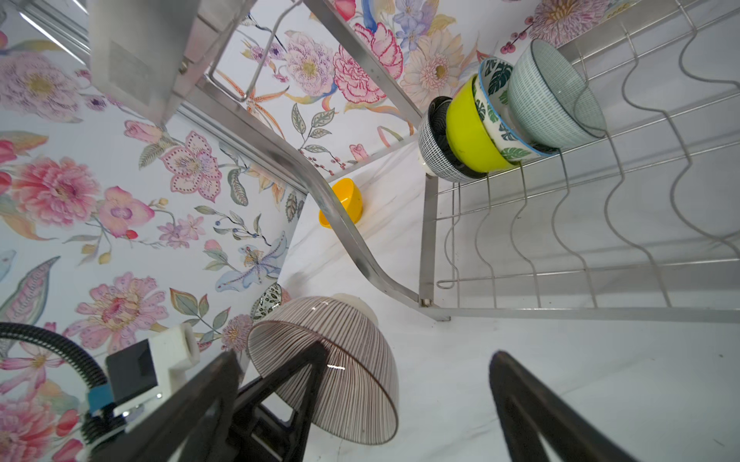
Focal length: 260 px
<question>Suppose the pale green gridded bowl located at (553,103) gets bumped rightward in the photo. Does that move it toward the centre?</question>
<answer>no</answer>
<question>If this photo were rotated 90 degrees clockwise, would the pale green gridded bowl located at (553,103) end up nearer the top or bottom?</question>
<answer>bottom</answer>
